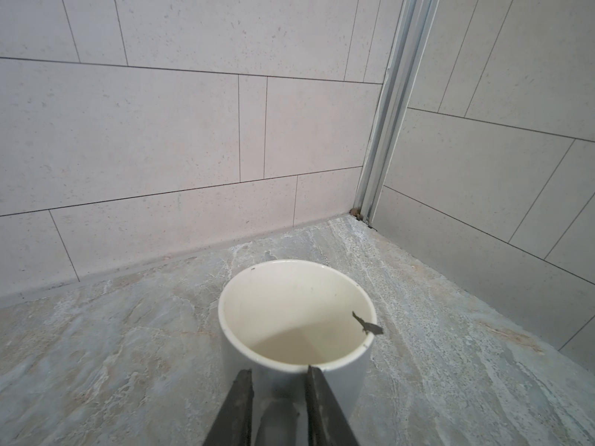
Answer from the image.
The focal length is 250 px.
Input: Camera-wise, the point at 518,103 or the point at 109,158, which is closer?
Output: The point at 109,158
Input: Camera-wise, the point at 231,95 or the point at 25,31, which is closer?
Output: The point at 25,31
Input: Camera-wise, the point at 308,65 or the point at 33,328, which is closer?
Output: The point at 33,328
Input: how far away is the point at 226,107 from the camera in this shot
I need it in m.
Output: Approx. 0.305 m
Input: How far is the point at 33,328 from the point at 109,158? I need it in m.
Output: Approx. 0.167 m
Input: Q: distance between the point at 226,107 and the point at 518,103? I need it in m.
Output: Approx. 0.343 m
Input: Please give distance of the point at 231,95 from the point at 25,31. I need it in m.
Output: Approx. 0.175 m
